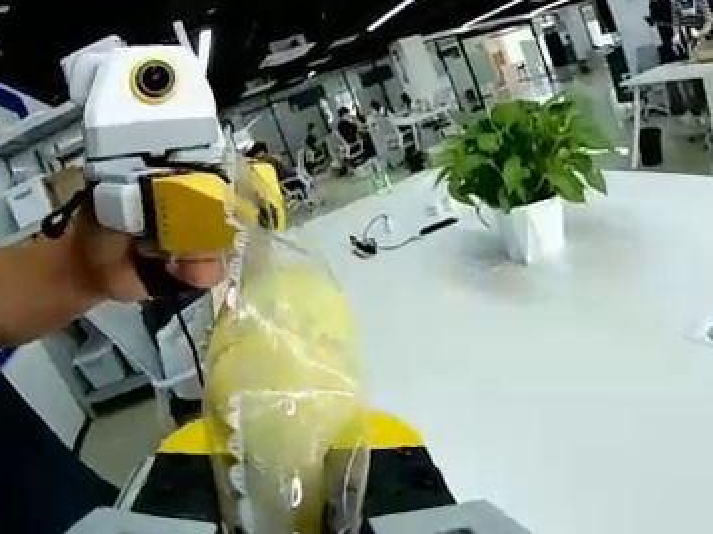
Query: Please determine whether the spot at pixel column 362, row 243 is closer to the camera than the potted plant @ column 513, row 169. True or false?
Result: false
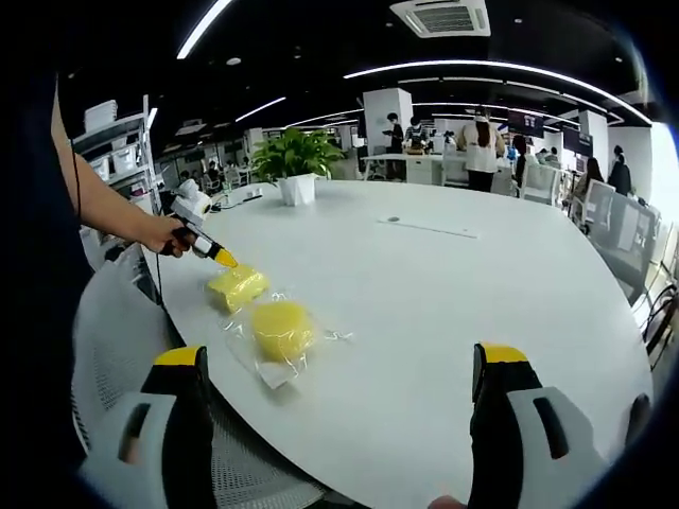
Query: Please determine whether the spot at pixel column 313, row 433 is closer to the camera than the white round table @ column 446, row 287. True or false?
Result: true
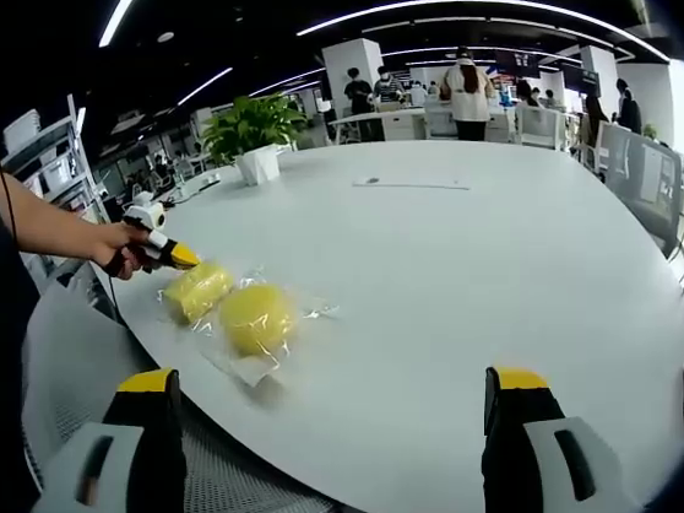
Query: Please determine whether the blocks @ column 233, row 307 is closer to the camera than the spot at pixel column 486, row 91. True or false?
Result: true
